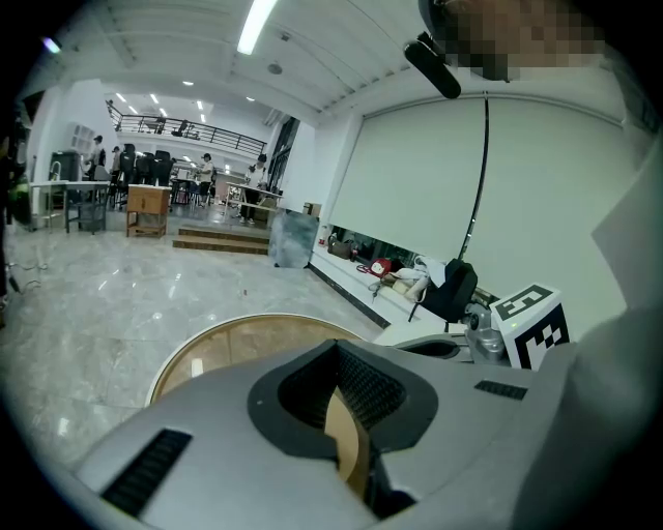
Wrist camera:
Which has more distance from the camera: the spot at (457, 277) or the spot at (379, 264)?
the spot at (379, 264)
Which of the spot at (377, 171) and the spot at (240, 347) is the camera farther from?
the spot at (377, 171)
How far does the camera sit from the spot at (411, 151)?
1.36 m
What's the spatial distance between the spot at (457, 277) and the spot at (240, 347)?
1.21 m
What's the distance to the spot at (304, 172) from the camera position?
2.70 m
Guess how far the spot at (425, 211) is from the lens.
1.29 m
